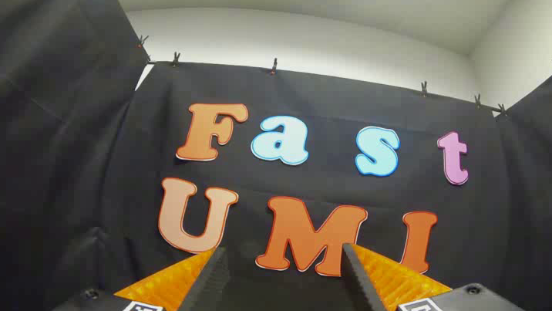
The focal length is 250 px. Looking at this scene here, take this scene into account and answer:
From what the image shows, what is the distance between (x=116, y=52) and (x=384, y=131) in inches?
48.26

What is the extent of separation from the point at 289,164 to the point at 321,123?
9.05 inches

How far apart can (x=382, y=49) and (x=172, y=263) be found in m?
2.28

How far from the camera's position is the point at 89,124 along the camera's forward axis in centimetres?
73.6

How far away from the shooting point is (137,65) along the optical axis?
1.01 metres

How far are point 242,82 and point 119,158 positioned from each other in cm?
65.7

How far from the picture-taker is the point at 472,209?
2.409 ft

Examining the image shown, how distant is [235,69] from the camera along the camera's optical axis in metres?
1.09

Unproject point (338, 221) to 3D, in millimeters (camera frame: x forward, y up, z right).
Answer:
(769, -251, 207)

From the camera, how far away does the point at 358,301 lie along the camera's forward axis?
0.325 ft

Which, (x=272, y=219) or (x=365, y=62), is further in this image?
(x=365, y=62)

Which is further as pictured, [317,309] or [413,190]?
[413,190]

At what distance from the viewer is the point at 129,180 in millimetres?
835

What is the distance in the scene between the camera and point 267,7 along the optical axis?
1.98 metres

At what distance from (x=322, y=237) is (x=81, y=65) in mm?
1122

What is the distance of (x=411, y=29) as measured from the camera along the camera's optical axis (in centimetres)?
184.5

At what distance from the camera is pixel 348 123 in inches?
36.42

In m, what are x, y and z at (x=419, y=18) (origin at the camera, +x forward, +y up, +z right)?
(1.680, 1.446, 1.383)

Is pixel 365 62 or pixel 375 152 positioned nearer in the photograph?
pixel 375 152

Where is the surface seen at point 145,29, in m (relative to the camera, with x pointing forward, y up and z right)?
(1.931, 1.438, -1.366)

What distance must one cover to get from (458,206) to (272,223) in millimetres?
730
